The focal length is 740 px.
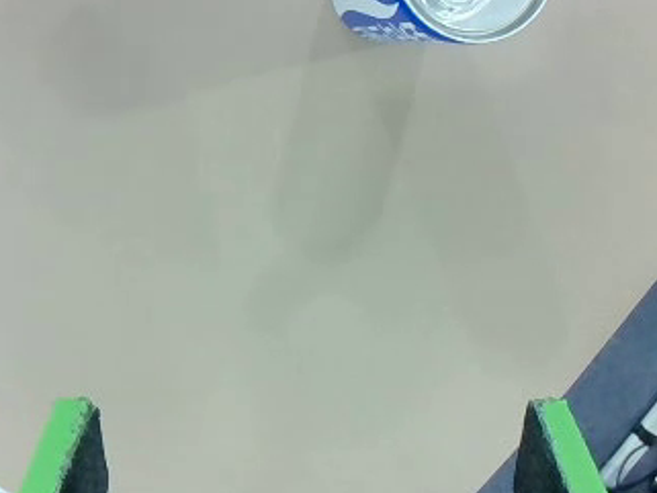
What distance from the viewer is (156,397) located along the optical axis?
0.376 m

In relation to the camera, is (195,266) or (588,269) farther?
(588,269)

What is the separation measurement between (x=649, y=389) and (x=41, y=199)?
4.848 feet

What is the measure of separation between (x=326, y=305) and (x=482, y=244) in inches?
3.41

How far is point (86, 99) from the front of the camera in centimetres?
33.0

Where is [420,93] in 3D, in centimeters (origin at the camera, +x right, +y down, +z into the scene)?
(4.5, -7.5, 35.2)

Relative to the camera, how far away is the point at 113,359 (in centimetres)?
36.7

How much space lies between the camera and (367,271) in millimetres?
373

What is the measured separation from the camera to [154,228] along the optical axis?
35.1 cm

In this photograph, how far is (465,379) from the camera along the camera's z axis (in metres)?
0.399

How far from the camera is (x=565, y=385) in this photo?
41.0 centimetres

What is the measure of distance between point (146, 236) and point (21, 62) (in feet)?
0.342

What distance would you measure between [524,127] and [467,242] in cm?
6.6

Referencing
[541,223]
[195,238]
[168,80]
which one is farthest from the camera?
[541,223]

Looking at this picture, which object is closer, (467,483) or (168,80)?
(168,80)

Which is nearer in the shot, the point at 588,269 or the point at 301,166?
the point at 301,166

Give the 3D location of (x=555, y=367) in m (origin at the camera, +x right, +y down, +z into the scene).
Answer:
(0.130, 0.069, 0.406)

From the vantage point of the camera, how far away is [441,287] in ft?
1.252

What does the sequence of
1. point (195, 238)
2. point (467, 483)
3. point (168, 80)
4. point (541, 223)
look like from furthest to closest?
point (467, 483), point (541, 223), point (195, 238), point (168, 80)

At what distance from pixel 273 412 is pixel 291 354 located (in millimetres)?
35

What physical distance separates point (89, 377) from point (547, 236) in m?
0.253

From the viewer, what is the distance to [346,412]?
394 mm

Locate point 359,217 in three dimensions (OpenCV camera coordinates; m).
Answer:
(0.015, -0.014, 0.365)
